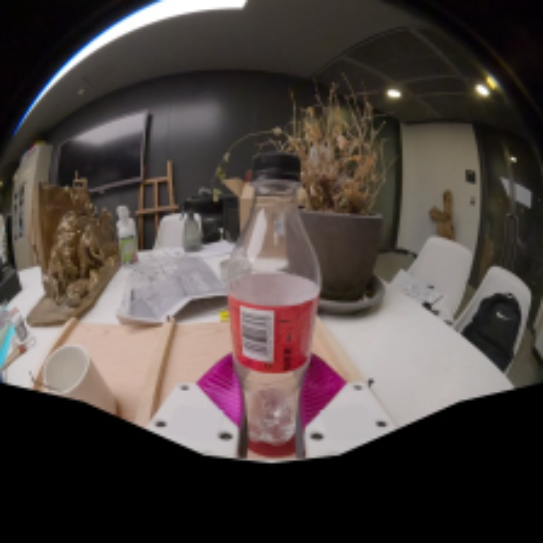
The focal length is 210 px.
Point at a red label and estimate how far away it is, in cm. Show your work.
Pixel: (265, 338)
Edge pixels: (232, 334), (310, 336)
Apparent size = √((310 - 232)² + (336 - 334)²) = 78 px
Physical size ≈ 3.8 cm
Distance from the camera = focal length · physical size / apparent size = 210 · 3.8 / 78 = 10.2 cm
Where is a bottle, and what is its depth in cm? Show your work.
Pixel: (272, 275)
Edge pixels: (229, 304), (316, 304)
Apparent size = 316 - 229 = 87 px
Physical size ≈ 4.0 cm
Distance from the camera = focal length · physical size / apparent size = 210 · 4.0 / 87 = 9.7 cm
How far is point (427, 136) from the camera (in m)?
2.313
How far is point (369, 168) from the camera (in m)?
0.394
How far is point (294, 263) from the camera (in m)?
0.092
